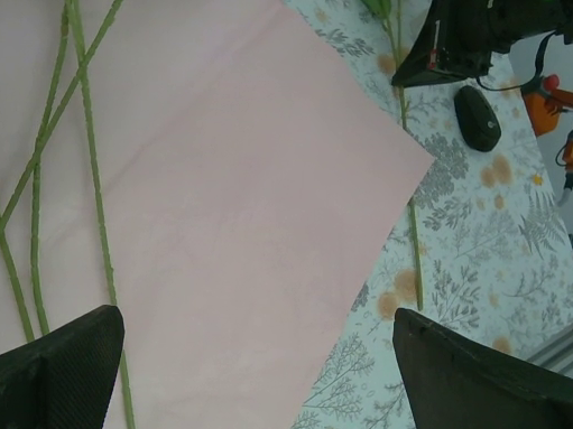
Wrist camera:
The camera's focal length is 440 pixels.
If the robot kept only the right half of the image, would the black computer mouse still be visible?

yes

If the black computer mouse were knocked straight sideways toward the farther of the photo's left and right edges, which edge would it head for, left or right?

left

